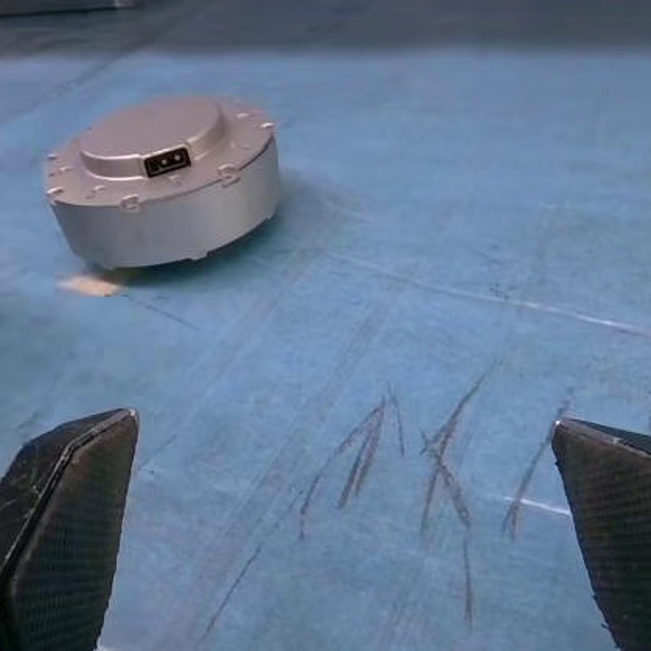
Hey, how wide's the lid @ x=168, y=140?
8.4 cm
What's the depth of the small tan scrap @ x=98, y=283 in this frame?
23.8 cm
